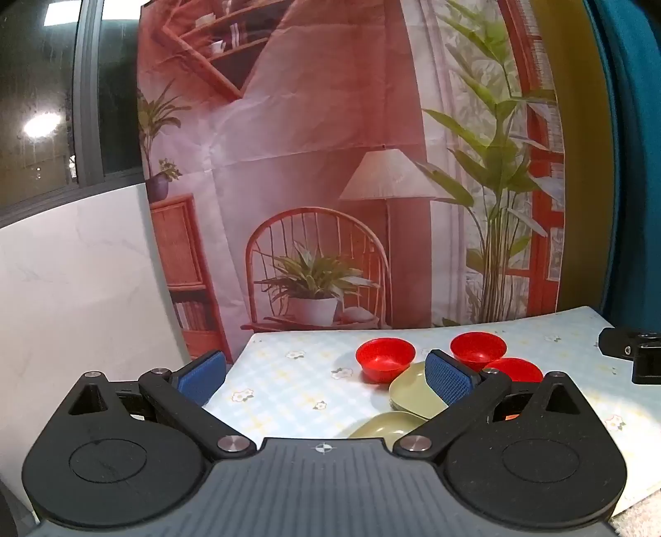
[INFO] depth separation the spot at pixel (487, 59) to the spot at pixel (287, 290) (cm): 32.4
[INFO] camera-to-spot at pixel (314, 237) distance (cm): 75.8
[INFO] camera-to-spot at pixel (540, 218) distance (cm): 61.0
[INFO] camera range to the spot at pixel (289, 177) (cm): 71.4
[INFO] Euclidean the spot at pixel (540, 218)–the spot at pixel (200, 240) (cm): 90.1
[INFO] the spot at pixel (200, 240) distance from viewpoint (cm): 82.6
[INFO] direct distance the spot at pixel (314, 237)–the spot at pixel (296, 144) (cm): 23.1
